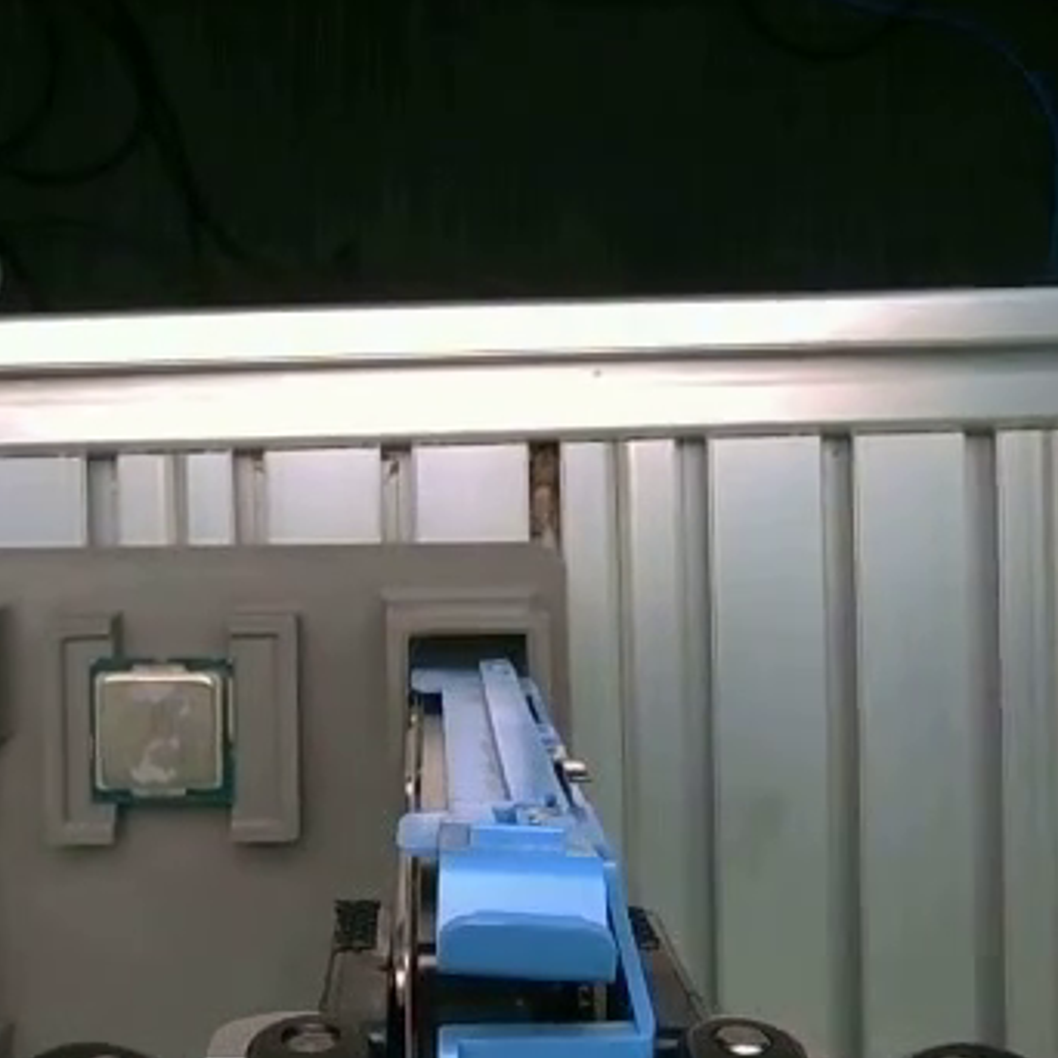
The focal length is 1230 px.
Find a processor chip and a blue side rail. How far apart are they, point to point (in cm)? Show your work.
Processor chip: pixel (159, 734), depth ≈ 31.1 cm
Blue side rail: pixel (524, 972), depth ≈ 12.2 cm
Difference in the image plane ≈ 8.0 cm
Depth difference = 31.1 - 12.2 = 18.9 cm
Straight-line distance = sqrt(difference in the image plane^2 + depth difference^2) = sqrt(8.0^2 + 18.9^2) = 20.5 cm
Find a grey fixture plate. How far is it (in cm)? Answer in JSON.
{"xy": [168, 604], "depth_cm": 32.0}
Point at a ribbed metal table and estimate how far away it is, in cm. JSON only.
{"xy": [991, 740], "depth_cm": 33.4}
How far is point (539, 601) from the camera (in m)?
0.318
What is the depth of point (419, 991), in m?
0.128
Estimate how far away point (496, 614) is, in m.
0.300
